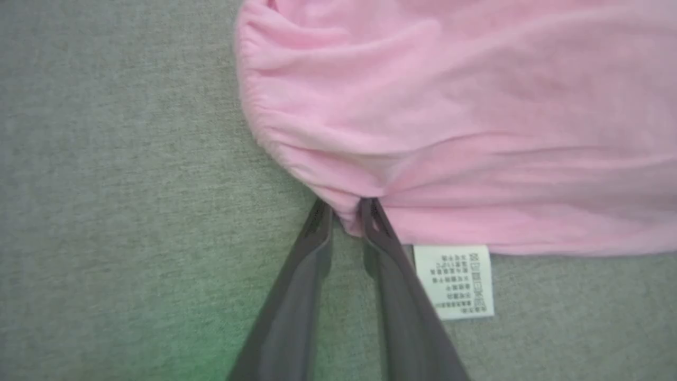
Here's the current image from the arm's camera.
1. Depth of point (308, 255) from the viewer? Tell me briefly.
In this image, the depth of point (308, 255) is roughly 7.2 cm.
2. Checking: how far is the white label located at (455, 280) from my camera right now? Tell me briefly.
The white label located at (455, 280) appears at a camera distance of 9.4 cm.
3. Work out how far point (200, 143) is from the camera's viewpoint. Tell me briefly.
Point (200, 143) sits 9.8 cm from the camera.
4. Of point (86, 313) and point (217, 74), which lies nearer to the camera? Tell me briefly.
Weighing point (86, 313) against point (217, 74) for camera distance, the nearer is point (86, 313).
